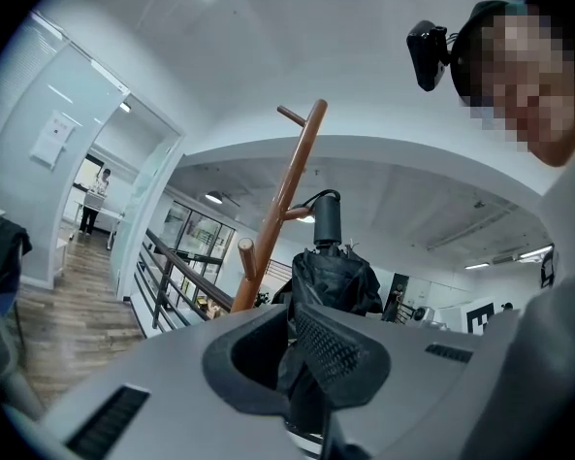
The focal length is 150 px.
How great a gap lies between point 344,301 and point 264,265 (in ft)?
0.448

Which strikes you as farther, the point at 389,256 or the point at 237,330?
the point at 389,256

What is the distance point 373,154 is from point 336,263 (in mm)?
1086

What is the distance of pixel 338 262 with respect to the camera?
14.3 centimetres

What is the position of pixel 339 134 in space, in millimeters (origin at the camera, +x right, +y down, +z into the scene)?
(344, -640, 848)

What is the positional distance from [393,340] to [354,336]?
1.9cm

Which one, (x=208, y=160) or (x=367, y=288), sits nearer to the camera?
(x=367, y=288)

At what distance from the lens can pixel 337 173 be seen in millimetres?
3048

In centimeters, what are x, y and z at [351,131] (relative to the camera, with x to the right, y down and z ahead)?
(41.8, -65.6, 82.1)

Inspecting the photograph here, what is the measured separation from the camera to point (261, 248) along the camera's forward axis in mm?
229

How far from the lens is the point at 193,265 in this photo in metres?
6.050

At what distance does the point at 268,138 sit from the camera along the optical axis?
110.2 centimetres

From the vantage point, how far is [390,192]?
2909mm

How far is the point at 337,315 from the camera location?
8.1 centimetres

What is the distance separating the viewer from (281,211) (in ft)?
0.793

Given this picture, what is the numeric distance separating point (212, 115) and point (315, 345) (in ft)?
9.458

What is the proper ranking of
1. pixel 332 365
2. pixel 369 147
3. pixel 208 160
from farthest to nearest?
pixel 208 160 > pixel 369 147 > pixel 332 365

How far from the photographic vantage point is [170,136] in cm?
158.3

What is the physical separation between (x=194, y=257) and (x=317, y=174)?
241.07 inches

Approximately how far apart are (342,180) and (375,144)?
256.5cm

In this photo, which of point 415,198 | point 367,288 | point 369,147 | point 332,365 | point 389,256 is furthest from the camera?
point 389,256

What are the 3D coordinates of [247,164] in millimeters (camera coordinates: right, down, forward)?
(-1078, -1776, 3731)

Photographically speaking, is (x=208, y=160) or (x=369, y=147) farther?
(x=208, y=160)
